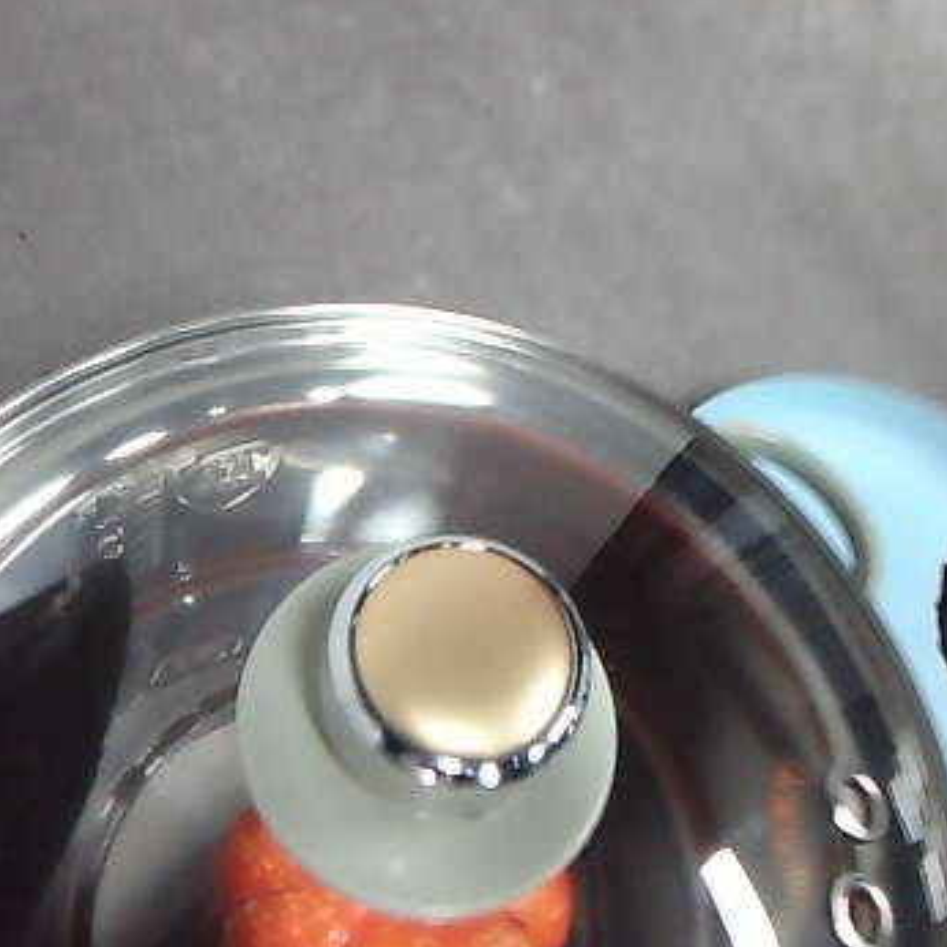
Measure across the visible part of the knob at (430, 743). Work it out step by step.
Physical span ≈ 6.1 cm
Endpoints: (384, 558), (473, 913)
Span in pixels = sqrt((473 - 384)^2 + (913 - 558)^2) = 366 px
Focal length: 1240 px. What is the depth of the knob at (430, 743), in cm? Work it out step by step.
Depth = focal length * physical span / span in pixels = 1240 * 6.1 / 366 = 20.7 cm
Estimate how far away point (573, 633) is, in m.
0.223
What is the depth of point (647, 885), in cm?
30.9
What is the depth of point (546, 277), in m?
0.554
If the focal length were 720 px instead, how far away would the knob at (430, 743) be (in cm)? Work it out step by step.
Depth = focal length * physical span / span in pixels = 720 * 6.1 / 366 = 12.0 cm
